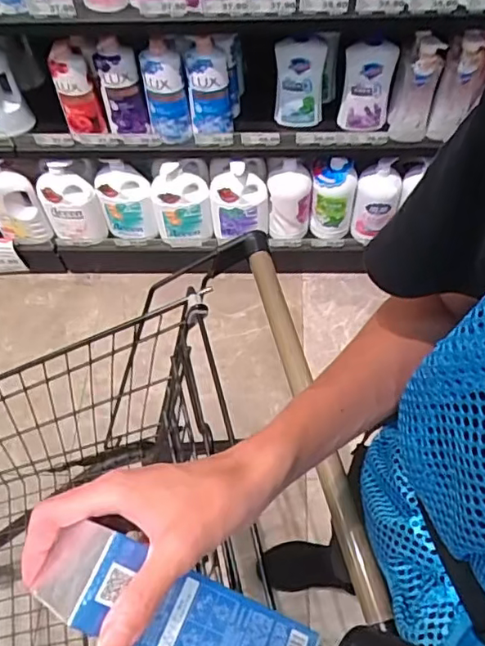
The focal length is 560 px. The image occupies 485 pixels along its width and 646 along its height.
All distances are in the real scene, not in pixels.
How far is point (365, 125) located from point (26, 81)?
2.760ft

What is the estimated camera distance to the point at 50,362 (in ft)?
2.460

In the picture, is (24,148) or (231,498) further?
(24,148)

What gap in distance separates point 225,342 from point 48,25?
0.889 metres

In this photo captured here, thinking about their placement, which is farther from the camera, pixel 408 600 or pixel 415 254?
pixel 408 600

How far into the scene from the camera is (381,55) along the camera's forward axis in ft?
3.996

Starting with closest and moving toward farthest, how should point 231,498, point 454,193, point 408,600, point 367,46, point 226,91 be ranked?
point 454,193 → point 231,498 → point 408,600 → point 367,46 → point 226,91

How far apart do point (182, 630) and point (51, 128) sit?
131.2 cm

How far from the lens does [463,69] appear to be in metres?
1.212

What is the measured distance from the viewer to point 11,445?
0.892 m

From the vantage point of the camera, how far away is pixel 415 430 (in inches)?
13.55

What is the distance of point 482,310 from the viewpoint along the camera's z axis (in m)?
0.252

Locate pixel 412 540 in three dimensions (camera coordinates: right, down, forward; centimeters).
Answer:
(13.0, 16.5, 43.1)

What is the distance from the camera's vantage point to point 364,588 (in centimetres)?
48.5

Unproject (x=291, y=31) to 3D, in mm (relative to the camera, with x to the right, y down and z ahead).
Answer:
(102, -604, 1157)

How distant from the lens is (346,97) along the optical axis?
1.320 meters

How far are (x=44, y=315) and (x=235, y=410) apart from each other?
64.1 centimetres

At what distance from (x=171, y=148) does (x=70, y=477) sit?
2.601 feet

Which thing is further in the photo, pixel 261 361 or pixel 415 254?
pixel 261 361

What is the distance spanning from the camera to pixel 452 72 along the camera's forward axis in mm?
1234

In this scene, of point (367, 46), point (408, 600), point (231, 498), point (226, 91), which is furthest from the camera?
point (226, 91)

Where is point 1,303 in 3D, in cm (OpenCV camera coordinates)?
(-73.4, -5.9, 173.2)

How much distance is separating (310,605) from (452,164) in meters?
1.228
